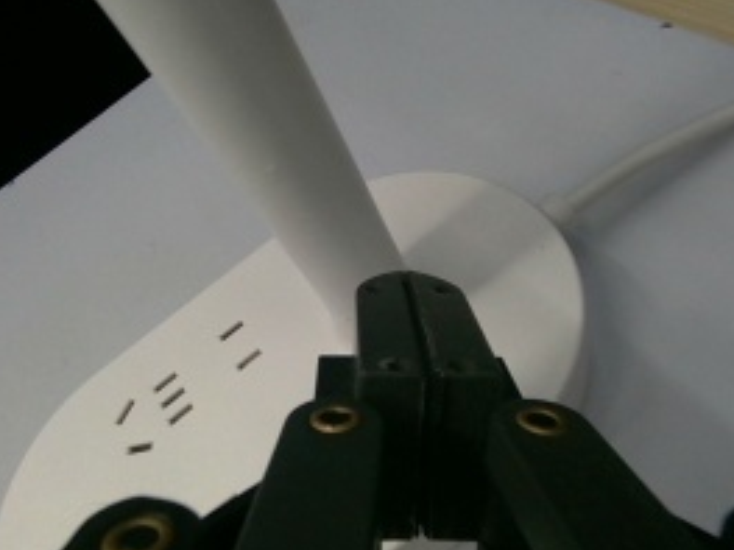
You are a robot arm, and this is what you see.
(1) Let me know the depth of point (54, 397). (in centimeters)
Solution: I'd say 22.9cm.
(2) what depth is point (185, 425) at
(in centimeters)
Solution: It's roughly 16.6cm from the lens.
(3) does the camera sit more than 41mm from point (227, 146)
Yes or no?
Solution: yes
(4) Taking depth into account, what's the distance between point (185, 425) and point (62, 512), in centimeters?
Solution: approx 4.2cm
